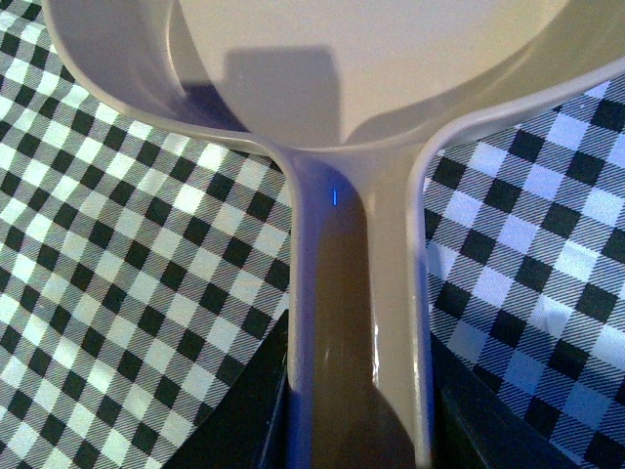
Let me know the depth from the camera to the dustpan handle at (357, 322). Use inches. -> Roughly 3.6 in.
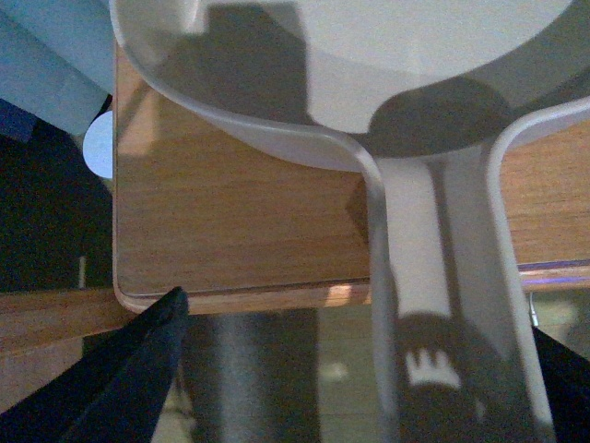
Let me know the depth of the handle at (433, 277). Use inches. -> Roughly 3.7 in.
